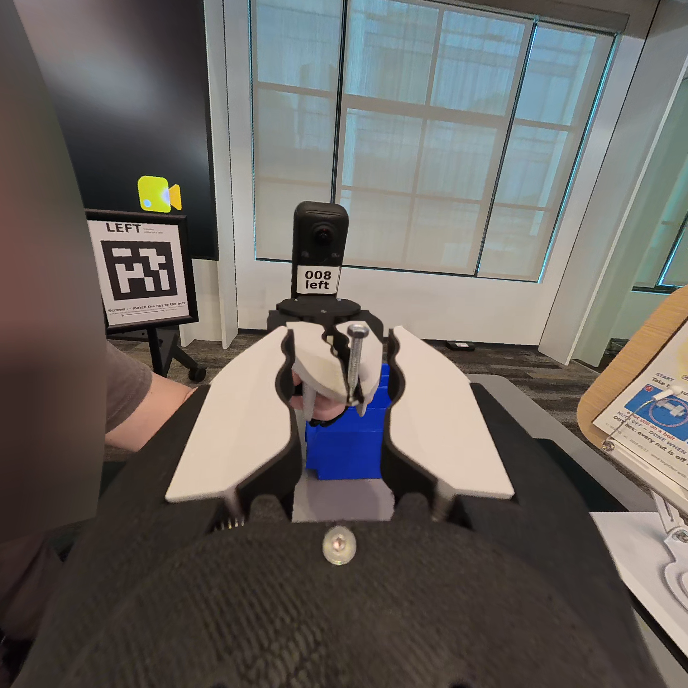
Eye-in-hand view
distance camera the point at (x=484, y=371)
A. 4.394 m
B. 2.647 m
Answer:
B. 2.647 m
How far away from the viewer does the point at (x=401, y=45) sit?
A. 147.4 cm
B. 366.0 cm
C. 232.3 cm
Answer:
C. 232.3 cm
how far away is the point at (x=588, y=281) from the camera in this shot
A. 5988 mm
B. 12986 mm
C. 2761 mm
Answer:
C. 2761 mm
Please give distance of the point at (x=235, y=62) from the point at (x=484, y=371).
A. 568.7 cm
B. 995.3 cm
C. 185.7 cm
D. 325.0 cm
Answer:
D. 325.0 cm
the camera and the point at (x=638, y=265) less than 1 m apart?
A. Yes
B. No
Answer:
B. No
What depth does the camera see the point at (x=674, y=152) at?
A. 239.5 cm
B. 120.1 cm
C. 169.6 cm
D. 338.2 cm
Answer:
A. 239.5 cm
